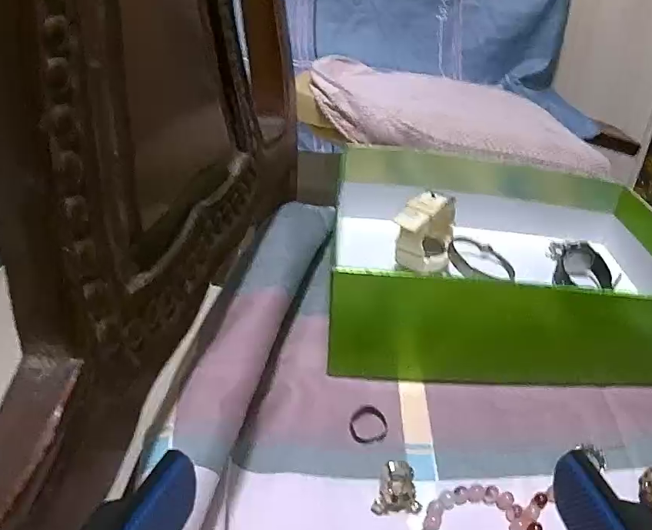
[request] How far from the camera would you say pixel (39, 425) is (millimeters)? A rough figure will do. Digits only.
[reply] 110
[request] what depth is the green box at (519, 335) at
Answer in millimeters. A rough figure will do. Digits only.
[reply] 239
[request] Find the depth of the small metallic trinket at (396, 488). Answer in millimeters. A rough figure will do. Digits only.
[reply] 199
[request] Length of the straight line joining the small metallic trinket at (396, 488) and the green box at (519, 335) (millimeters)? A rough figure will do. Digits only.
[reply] 107
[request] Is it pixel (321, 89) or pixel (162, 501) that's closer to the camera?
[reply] pixel (162, 501)
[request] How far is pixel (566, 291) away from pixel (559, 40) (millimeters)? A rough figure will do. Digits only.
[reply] 1000
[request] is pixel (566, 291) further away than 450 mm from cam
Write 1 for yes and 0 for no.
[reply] 0
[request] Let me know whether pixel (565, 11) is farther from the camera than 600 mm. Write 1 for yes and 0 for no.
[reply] 1
